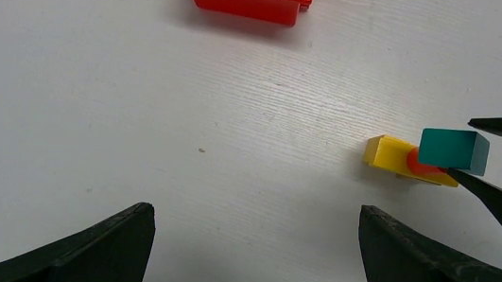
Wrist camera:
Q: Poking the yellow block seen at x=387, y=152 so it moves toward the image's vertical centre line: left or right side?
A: right
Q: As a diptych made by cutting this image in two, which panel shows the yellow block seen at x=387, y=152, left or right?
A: right
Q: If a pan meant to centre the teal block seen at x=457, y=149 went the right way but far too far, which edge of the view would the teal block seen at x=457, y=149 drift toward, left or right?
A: left
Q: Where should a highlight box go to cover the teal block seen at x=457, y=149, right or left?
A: right
